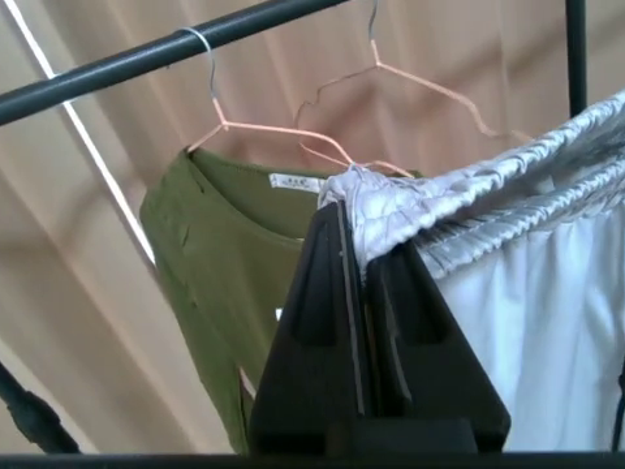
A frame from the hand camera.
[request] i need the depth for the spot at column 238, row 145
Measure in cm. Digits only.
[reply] 61.7
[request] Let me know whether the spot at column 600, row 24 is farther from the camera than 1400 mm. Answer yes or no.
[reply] no
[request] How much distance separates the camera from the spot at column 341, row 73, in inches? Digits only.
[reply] 24.8
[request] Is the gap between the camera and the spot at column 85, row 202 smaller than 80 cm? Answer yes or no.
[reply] yes
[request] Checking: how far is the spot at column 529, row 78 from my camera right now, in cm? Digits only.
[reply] 71.0
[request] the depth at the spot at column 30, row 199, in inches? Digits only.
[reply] 23.0
